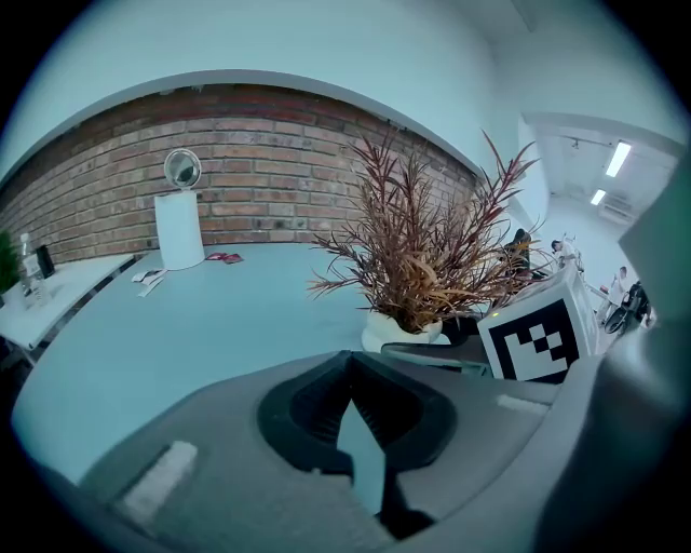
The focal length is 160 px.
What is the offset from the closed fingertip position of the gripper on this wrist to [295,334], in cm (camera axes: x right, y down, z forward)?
(-8.9, 4.2, 13.0)

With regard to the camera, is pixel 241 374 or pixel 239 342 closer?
pixel 241 374

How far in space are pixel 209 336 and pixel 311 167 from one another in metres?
0.679

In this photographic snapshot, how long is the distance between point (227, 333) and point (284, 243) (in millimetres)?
511

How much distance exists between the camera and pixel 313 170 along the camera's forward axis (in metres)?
0.611

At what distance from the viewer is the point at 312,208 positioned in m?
0.681

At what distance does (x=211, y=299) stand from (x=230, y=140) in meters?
0.596

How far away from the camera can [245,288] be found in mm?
328

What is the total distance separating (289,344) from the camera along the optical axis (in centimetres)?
22.2

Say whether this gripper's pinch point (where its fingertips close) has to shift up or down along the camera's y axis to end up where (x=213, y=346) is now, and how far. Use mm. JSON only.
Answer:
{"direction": "down", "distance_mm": 51}

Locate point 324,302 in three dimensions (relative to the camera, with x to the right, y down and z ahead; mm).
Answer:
(-46, 60, 329)

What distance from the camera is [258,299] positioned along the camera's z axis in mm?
304

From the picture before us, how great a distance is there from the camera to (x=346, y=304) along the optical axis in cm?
33.4

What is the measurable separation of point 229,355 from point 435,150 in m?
1.271

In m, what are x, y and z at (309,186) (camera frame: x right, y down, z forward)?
(-0.159, -0.372, 0.634)

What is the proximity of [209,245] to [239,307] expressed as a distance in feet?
1.587

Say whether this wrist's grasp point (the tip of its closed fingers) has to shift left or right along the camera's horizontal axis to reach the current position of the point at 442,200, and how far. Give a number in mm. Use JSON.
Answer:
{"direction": "right", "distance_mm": 635}

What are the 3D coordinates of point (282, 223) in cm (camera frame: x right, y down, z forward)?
(-27.4, -21.6, 64.9)

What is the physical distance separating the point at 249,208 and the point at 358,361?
69.6cm

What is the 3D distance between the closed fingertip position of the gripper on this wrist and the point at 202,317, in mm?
288

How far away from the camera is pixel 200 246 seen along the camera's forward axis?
15.71 inches

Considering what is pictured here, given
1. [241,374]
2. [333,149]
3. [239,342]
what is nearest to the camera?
[241,374]

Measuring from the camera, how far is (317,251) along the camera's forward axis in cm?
63.0

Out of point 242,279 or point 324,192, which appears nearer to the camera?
point 242,279

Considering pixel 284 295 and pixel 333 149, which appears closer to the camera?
pixel 284 295

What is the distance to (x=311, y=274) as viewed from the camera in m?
0.437

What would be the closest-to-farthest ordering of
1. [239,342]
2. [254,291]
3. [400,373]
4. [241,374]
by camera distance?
[400,373], [241,374], [239,342], [254,291]
